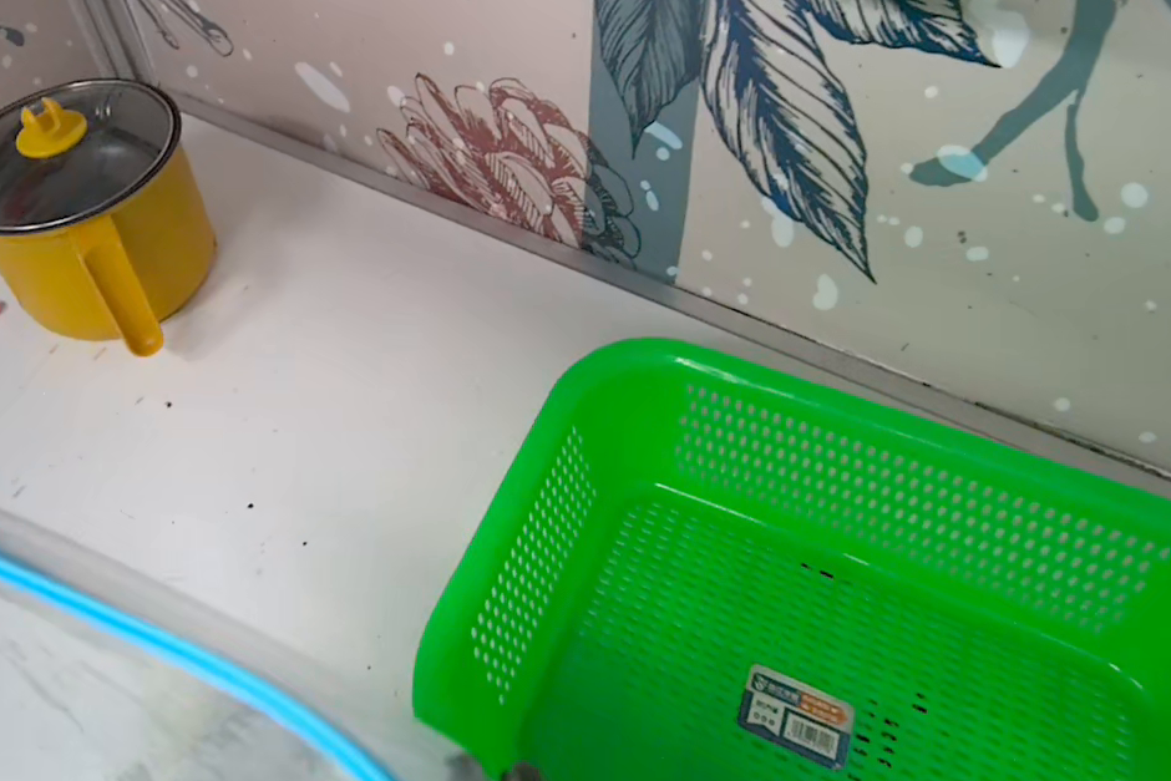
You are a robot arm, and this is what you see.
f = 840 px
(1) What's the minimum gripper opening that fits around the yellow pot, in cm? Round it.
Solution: About 15 centimetres
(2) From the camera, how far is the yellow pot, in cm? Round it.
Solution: About 58 centimetres
